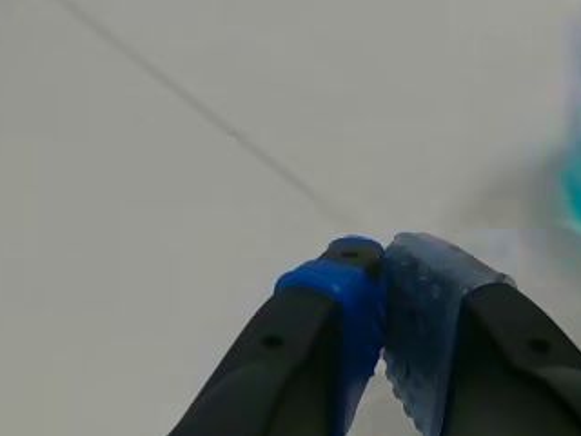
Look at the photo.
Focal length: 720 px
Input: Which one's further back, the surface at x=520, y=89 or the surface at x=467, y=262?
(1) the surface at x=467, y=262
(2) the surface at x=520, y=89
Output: (2)
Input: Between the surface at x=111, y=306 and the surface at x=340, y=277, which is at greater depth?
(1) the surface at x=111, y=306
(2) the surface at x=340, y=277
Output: (1)
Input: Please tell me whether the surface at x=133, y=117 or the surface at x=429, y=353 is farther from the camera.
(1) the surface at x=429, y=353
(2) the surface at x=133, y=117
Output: (2)
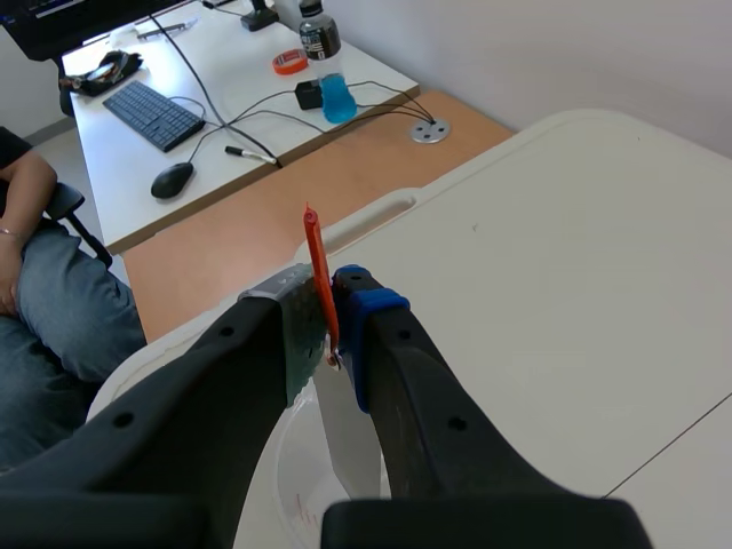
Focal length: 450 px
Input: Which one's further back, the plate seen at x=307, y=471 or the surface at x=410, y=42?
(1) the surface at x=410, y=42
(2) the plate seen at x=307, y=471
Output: (1)
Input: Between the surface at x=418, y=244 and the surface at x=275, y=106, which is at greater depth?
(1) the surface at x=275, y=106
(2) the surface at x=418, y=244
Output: (1)
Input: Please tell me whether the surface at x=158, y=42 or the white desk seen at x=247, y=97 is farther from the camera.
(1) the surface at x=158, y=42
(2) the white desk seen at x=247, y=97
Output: (1)
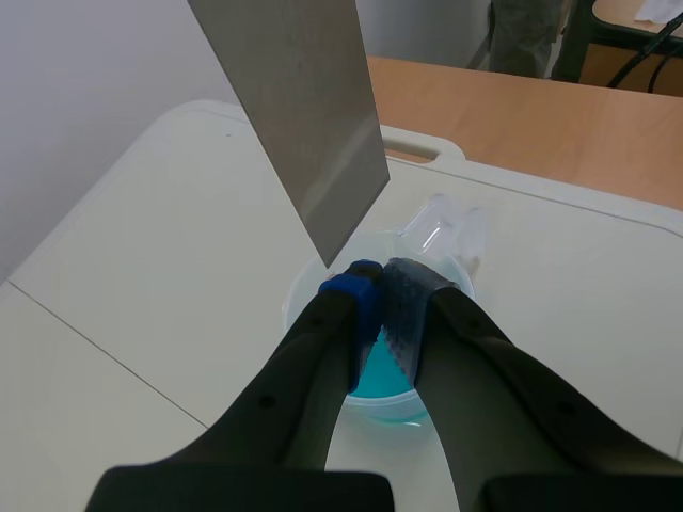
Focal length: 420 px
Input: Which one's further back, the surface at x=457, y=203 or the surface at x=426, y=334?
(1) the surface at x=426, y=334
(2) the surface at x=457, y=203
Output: (2)
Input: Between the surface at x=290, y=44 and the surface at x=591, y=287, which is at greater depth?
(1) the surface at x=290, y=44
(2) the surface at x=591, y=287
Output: (2)
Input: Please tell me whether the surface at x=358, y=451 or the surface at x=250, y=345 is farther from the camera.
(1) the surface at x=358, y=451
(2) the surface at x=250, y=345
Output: (2)
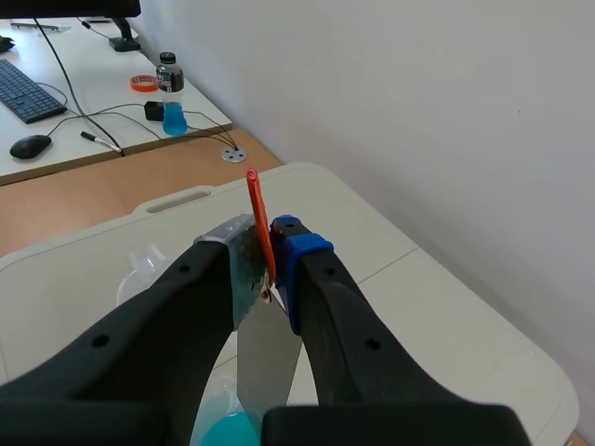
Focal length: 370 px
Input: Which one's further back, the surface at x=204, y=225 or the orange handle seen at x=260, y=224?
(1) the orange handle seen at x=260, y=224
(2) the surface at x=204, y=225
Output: (2)
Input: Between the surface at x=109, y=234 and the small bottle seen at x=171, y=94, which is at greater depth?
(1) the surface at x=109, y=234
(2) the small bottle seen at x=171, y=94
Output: (2)
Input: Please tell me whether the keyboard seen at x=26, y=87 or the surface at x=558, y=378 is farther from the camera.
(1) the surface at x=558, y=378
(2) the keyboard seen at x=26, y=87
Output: (2)
